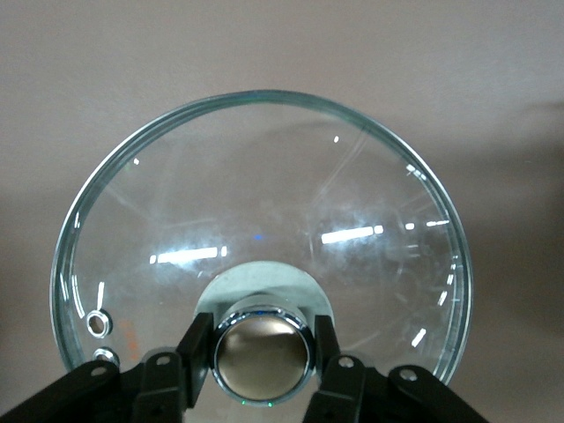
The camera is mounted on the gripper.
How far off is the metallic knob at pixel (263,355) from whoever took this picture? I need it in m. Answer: ~0.133 meters
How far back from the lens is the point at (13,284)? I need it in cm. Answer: ~35.9 centimeters
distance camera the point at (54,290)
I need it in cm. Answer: ~18.2 centimeters
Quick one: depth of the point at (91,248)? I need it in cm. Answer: ~19.6 centimeters
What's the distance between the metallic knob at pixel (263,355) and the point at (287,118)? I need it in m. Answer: ~0.211 meters
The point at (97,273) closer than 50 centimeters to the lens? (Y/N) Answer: Y
